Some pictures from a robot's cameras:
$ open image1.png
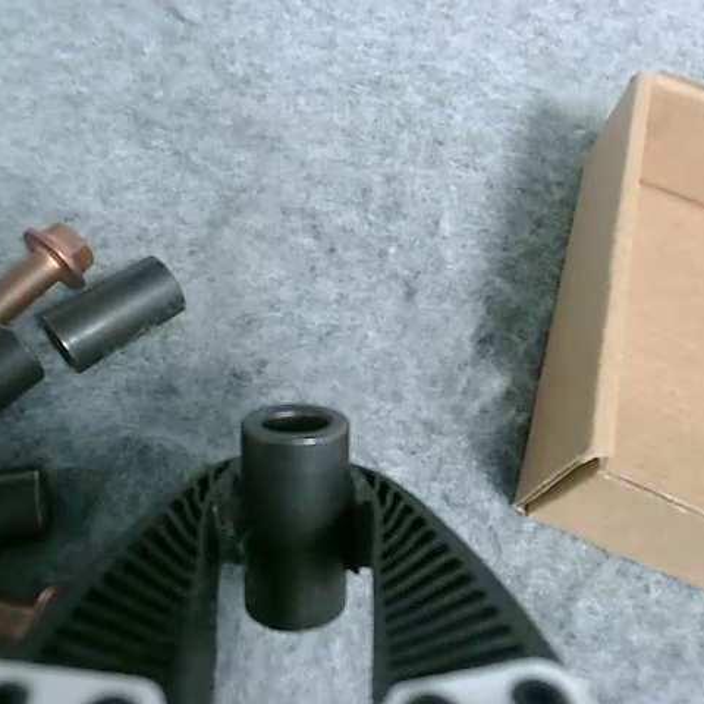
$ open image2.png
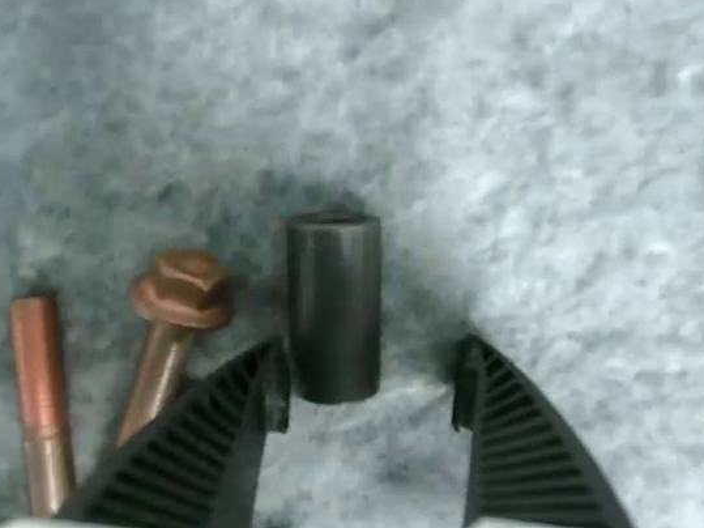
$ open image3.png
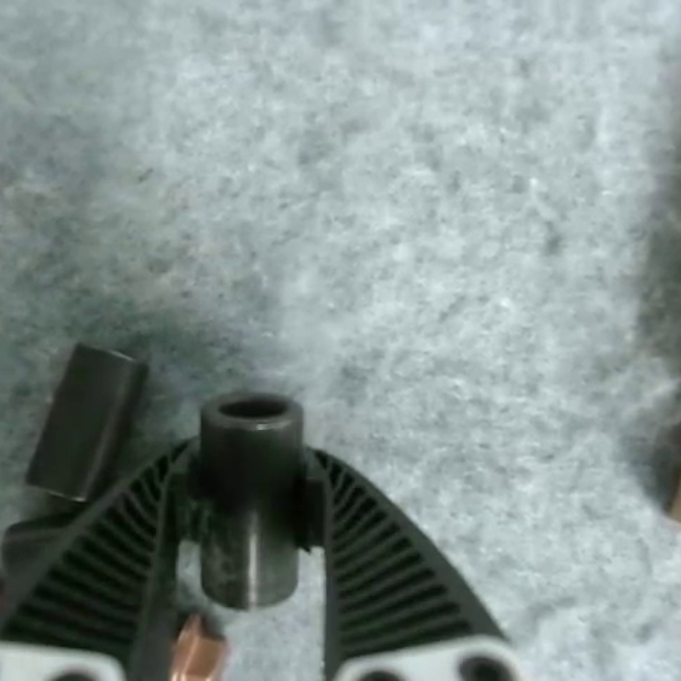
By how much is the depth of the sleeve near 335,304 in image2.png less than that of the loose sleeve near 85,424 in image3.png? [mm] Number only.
21
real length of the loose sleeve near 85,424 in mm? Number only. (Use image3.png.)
33
